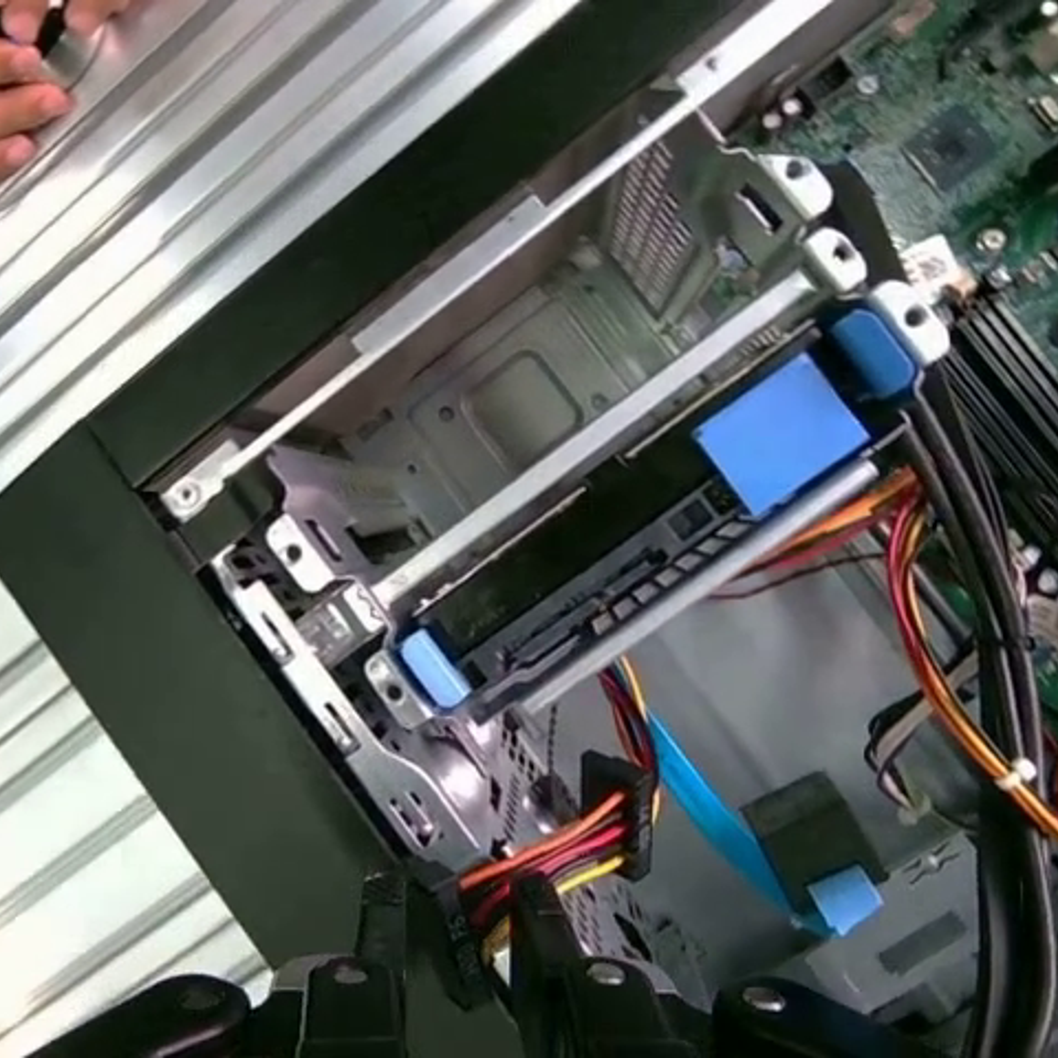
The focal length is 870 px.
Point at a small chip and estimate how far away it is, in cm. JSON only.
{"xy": [955, 144], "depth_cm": 28.7}
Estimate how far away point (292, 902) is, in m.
0.173
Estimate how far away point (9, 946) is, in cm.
37.8
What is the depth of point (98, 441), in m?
0.174
